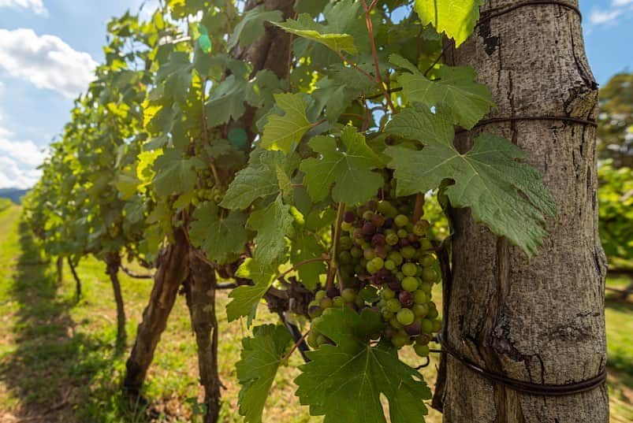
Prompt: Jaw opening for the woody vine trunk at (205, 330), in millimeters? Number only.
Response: 64

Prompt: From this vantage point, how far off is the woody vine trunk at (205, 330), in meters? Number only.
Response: 1.228

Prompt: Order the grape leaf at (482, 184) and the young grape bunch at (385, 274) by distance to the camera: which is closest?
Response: grape leaf

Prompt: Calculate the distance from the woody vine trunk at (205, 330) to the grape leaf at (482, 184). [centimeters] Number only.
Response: 104.0

